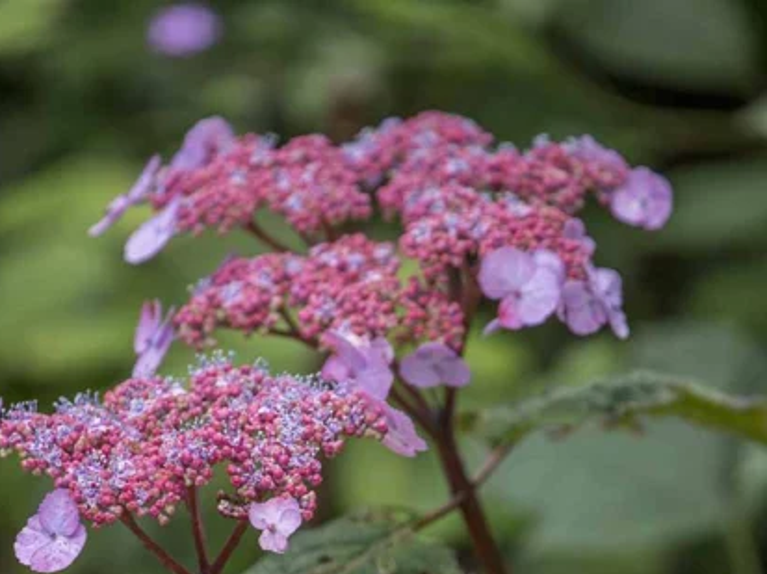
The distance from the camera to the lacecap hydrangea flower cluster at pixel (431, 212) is 73 centimetres.
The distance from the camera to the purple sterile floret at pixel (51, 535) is 63 centimetres.
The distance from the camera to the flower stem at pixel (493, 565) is 80 centimetres.
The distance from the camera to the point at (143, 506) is 63 centimetres.
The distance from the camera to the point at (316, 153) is 78 centimetres.
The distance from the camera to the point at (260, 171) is 78 centimetres.
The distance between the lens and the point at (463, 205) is 73 centimetres.
